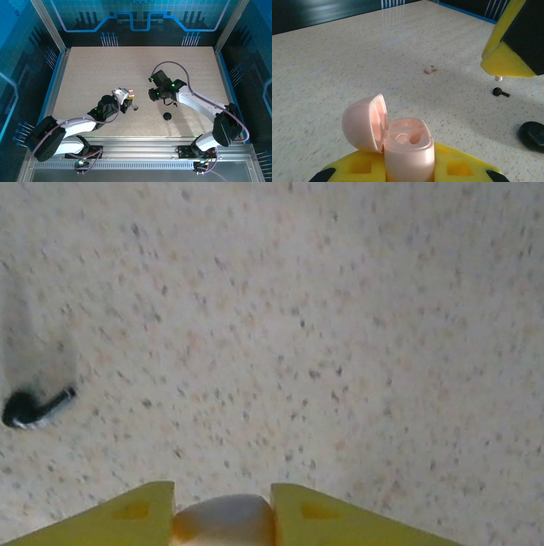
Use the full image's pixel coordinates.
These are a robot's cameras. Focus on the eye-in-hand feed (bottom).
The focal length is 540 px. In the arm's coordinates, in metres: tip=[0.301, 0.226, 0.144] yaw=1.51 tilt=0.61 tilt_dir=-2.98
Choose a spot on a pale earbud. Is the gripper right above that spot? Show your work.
Pale earbud: at (230, 537)
Going straight down, the gripper lands at: (224, 511)
Offset right in the image ≈ 0.002 m
Offset up in the image ≈ -0.001 m
Image right, in the arm's axes = (cos(yaw), sin(yaw)) = (cos(1.51), sin(1.51)) = (0.061, 0.998)
Image up, in the arm's axes = (-sin(yaw), cos(yaw)) = (-0.998, 0.061)
Move = offset right * image right + offset up * image up = 0.002 * (0.061, 0.998) + (-0.001) * (-0.998, 0.061) = (0.001, 0.002) m
Target = tip + move = (0.301, 0.226) + (0.001, 0.002) = (0.302, 0.228) m
Distance to move = sqrt(0.001^2 + 0.002^2) = 0.002 m
Lined up (within 0.02 m)? 0.002 < 0.02, so yes
